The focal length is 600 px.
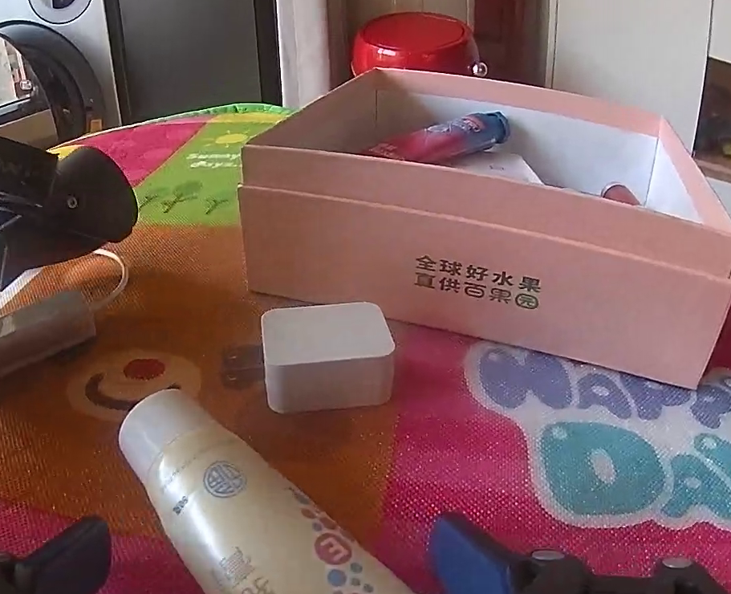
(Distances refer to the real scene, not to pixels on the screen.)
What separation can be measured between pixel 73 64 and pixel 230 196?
1.09 metres

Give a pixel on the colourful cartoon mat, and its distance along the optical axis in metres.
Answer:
[662,466], 0.183 metres

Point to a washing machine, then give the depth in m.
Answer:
(28, 49), 1.076 m

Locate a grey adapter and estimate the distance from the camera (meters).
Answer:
(24,339), 0.208 meters

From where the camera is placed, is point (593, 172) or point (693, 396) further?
point (593, 172)

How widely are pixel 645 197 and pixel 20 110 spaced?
1.33 meters

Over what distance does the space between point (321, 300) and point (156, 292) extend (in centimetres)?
7.7

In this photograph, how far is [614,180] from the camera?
1.211 ft

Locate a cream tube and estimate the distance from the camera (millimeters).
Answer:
(261, 530), 128 millimeters

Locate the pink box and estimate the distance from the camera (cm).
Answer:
(485, 258), 21.9 cm

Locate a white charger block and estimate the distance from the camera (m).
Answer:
(328, 355), 0.192 m

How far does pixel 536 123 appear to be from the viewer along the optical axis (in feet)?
1.21

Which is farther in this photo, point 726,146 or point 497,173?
point 726,146

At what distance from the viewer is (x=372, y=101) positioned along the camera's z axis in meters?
0.38

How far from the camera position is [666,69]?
1374mm

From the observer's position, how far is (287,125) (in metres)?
0.27

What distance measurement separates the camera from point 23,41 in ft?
3.55

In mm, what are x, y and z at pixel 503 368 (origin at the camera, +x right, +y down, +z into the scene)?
(53, 26, 225)

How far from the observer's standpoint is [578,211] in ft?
0.66

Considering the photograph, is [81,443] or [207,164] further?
[207,164]

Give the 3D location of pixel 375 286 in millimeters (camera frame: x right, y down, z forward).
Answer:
(4, -4, 242)

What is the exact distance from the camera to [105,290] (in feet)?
0.87

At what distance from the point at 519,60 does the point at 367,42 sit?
0.76 meters
